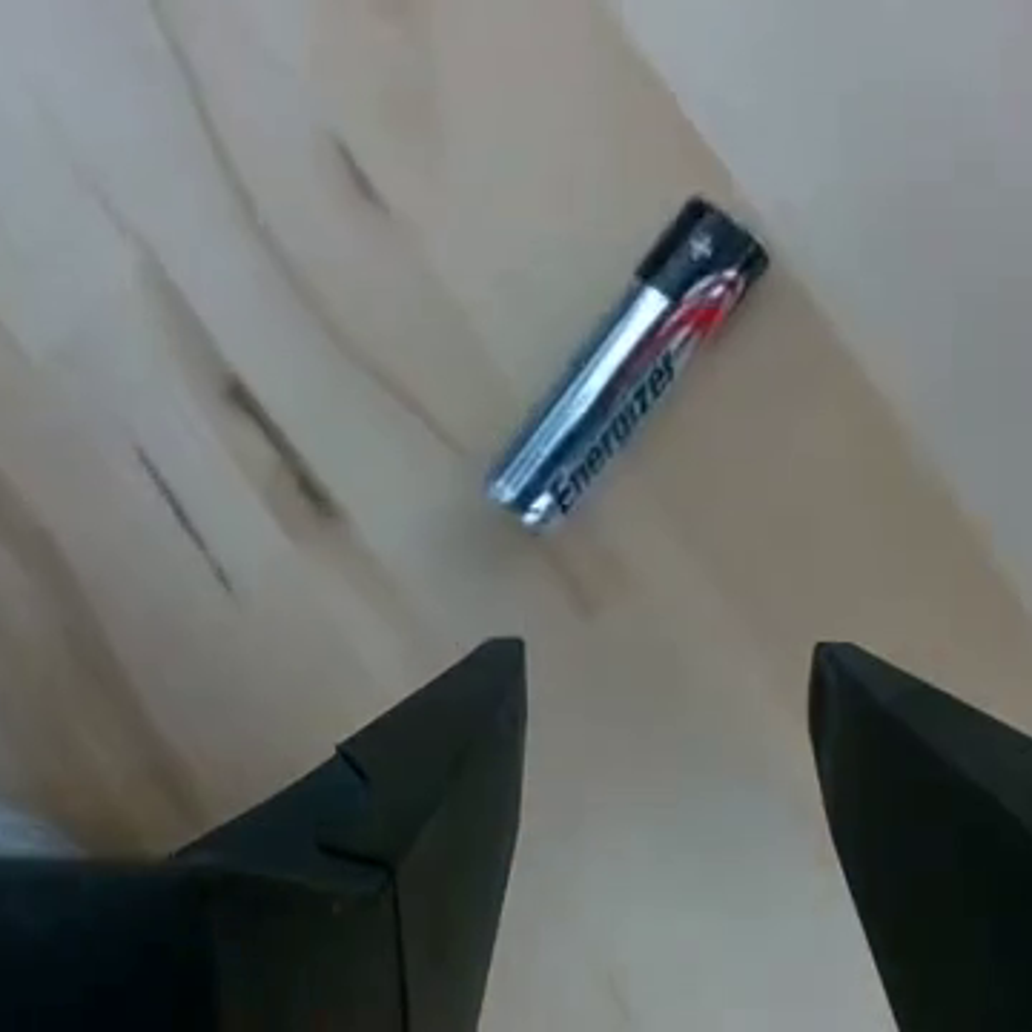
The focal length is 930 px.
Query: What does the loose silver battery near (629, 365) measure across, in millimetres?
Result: 13 millimetres
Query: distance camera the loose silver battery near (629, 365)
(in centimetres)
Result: 13.0 centimetres
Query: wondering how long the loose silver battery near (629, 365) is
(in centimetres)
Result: 5.2 centimetres
